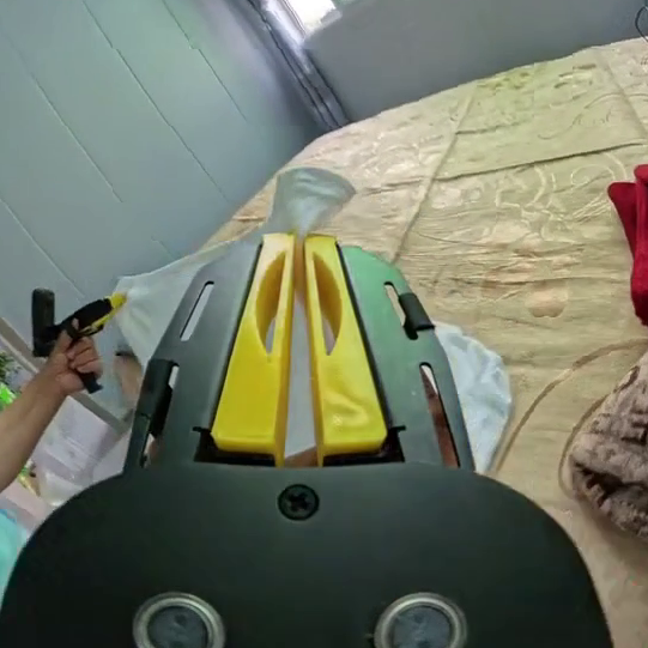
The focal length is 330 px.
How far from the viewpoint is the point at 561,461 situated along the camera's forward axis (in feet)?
1.002

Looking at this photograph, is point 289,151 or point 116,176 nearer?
point 116,176

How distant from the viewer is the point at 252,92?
1.959 metres

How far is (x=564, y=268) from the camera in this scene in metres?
0.436

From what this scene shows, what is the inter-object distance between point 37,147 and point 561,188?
2.165 metres

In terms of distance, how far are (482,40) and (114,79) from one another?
2108 millimetres

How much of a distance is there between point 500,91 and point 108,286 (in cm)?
210.7

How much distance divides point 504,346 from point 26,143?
2.129 m

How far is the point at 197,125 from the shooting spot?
1.772 meters

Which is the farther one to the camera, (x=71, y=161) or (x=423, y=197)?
(x=71, y=161)

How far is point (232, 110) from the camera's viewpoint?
190.4 centimetres

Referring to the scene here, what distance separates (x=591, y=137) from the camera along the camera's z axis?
535 millimetres

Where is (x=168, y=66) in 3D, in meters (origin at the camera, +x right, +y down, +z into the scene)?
(-0.979, -1.550, 1.524)

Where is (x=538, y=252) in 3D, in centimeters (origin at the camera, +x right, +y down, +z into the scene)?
(35.5, -10.1, 48.3)

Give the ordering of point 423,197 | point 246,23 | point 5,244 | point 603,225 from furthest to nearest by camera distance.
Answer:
point 246,23, point 5,244, point 423,197, point 603,225

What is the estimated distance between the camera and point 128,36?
129.1 centimetres

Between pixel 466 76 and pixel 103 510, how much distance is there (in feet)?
7.048

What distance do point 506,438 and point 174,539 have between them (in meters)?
0.407

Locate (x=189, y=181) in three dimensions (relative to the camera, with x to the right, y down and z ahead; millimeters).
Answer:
(-837, -854, 1839)

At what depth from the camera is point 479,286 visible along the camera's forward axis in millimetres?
518

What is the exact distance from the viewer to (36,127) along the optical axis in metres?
1.143

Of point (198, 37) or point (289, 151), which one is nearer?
point (198, 37)

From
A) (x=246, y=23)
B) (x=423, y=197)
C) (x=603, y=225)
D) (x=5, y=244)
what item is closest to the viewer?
(x=603, y=225)
